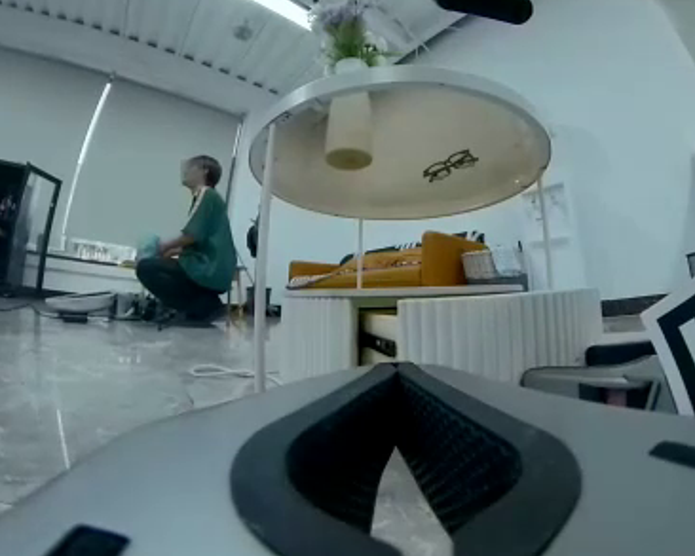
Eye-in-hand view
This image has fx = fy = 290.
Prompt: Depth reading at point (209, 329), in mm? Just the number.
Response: 1574

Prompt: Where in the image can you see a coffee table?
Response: (401, 143)

